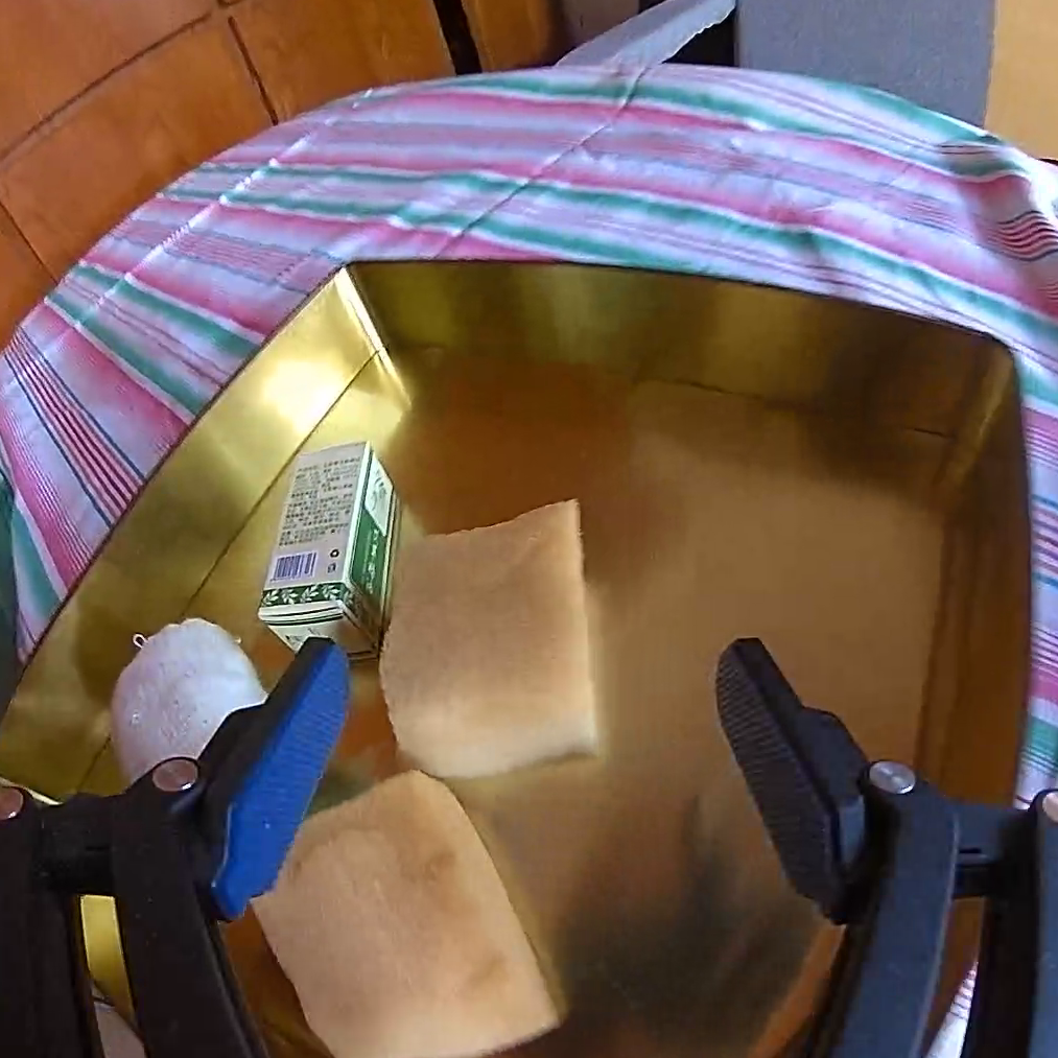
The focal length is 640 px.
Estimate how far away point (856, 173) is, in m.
0.308
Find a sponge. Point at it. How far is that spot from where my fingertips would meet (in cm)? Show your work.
Where the fingertips would meet: at (535, 648), depth ≈ 12.9 cm
Sponge: at (484, 673), depth ≈ 15.3 cm
Ahead = object depth - fingertip depth = 15.3 - 12.9 = 2.4 cm
Right of the fingertips ≈ -1.2 cm
Down from the fingertips ≈ 1.3 cm
Straight-line distance = √(ahead² + right² + down²) = √(2.4² + (-1.2)² + 1.3²) = 3.0 cm
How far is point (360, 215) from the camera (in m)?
0.408
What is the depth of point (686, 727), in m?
0.169
